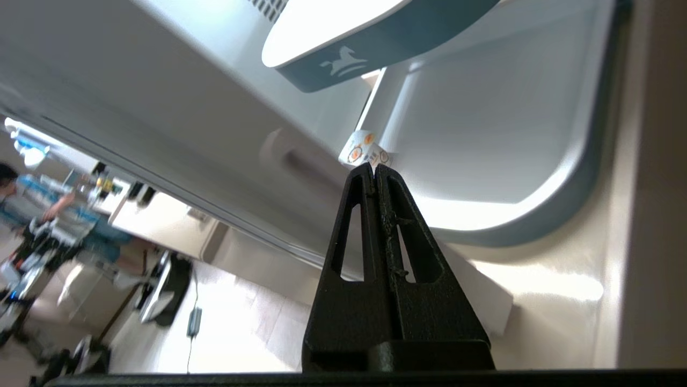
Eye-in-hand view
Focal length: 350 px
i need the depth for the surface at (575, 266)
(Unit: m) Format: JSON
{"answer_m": 0.335}
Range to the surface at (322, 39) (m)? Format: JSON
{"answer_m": 0.362}
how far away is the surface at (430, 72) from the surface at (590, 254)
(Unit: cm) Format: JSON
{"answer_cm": 43.4}
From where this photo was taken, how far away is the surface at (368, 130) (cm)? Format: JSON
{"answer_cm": 62.2}
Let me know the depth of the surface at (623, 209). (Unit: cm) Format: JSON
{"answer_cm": 30.6}
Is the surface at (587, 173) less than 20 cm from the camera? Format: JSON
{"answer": false}
